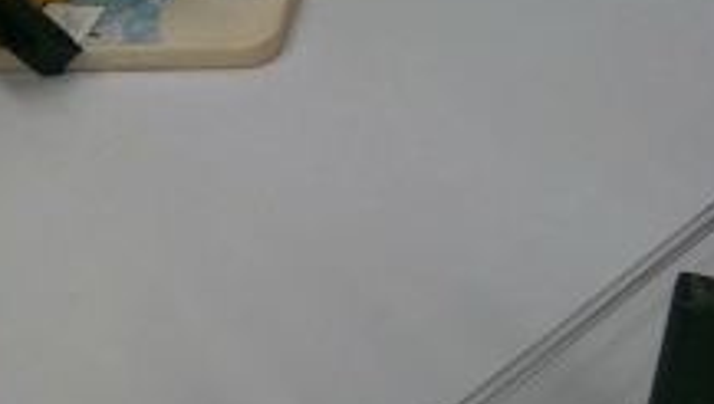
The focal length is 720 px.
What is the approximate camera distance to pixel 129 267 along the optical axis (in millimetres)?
235

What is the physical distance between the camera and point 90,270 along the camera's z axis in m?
0.235

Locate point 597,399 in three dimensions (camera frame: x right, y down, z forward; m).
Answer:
(0.061, 0.051, 0.194)

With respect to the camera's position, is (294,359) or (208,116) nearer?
(294,359)

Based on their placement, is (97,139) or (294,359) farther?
(97,139)

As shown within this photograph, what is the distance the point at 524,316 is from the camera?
21.3 centimetres

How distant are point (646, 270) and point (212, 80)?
183 mm

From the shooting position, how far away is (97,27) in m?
0.325

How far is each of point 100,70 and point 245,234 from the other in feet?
0.436

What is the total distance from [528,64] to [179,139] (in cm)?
13.9

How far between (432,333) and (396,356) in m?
0.013

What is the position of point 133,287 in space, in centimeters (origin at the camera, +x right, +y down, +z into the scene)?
(-7.4, 2.8, 22.8)

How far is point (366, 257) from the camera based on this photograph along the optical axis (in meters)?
0.232

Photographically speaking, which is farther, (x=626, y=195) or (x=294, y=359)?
(x=626, y=195)

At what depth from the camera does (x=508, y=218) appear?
9.44 inches

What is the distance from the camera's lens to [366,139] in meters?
0.271

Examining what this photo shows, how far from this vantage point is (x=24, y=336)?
216mm

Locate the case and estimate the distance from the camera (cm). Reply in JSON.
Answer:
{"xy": [202, 8], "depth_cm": 33.1}
